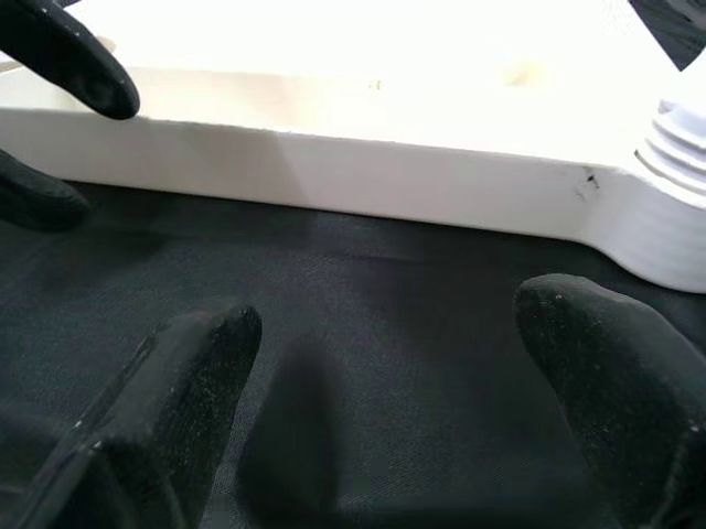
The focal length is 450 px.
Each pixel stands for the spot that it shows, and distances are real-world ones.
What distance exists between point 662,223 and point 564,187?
0.097 feet

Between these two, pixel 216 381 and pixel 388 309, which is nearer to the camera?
pixel 216 381

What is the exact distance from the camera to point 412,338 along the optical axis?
137 mm

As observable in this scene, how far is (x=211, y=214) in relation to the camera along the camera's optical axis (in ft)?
0.60

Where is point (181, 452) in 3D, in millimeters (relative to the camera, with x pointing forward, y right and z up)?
(64, -25, -28)

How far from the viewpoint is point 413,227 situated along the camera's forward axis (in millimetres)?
174

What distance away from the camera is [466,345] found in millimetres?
134

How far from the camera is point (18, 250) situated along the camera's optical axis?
0.583 feet

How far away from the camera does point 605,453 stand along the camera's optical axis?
0.07m

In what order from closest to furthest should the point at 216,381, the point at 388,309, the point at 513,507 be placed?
the point at 216,381 < the point at 513,507 < the point at 388,309

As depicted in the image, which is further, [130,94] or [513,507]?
[130,94]

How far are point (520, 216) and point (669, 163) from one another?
0.05 metres

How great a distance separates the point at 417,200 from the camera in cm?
16.3

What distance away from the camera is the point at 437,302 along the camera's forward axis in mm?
147

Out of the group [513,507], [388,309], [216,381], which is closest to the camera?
[216,381]

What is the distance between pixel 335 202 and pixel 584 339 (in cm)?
11.2

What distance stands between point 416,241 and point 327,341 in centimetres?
5.5

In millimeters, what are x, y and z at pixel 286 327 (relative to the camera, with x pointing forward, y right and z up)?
(142, -21, -22)

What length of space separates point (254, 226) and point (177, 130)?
45 millimetres

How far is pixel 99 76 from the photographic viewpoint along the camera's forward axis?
0.15 metres

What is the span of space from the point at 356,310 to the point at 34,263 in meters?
0.13

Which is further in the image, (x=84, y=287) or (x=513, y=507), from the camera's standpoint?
(x=84, y=287)

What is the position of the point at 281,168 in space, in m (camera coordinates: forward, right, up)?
(0.163, -0.026, 0.033)
